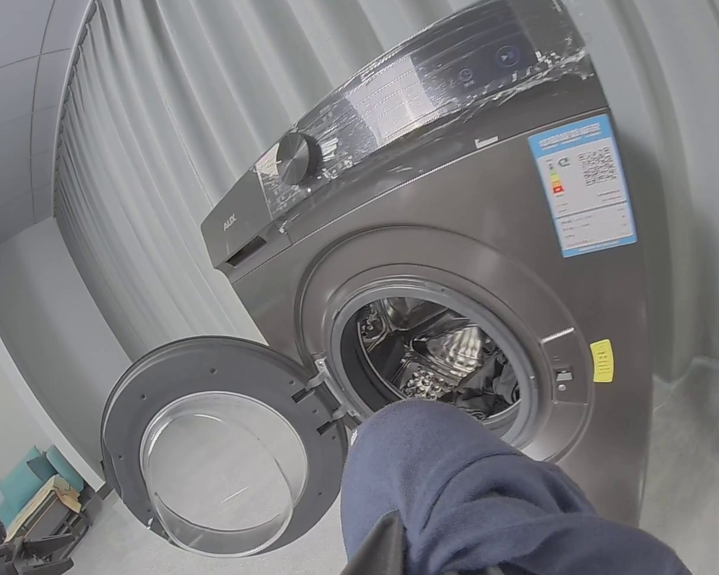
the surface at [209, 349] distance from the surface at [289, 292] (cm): 15
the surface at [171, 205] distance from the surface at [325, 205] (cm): 146
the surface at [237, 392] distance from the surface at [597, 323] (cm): 51
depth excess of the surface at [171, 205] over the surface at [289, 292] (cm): 98
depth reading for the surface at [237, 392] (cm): 47
